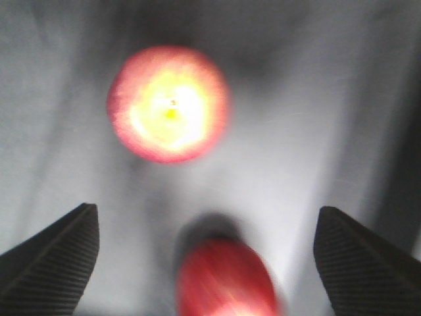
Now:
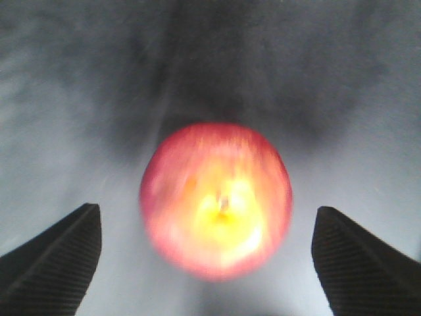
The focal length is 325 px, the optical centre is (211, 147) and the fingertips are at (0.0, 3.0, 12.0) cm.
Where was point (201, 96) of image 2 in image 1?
[158, 29]
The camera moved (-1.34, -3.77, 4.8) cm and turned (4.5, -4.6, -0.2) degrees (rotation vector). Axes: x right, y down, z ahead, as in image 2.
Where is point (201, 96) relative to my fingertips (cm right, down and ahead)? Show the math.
In image 1: (158, 29)
Lens distortion: small
Without the rotation = (158, 29) rotated by (-4.5, 4.6, 0.2) degrees = (186, 58)
Parallax in y = 58 - 96 = -38 px
Pixels from centre = 58 - 147 = -89 px
Depth = (focal length * move down - pixels from centre * move ahead) / parallax = (325 * (-3.77) - (-89) * 4.8) / (-38) = (-1225.25 - (-427.2)) / (-38) = -798.05 / (-38) = 21.0 cm
Right of the camera = (x - centre x) * depth / focal length = (201 - 211) * 21.0 / 325 = -0.6 cm
Down from the camera = (y - centre y) * depth / focal length = (96 - 147) * 21.0 / 325 = -3.3 cm
From the fingertips = (right, down, depth) - fingertips = (-0.6, -3.3, 21.0) - (0.0, 3.0, 12.0) = (-0.6, -6.3, 9.0) cm
Is that point where the fingertips would close? no
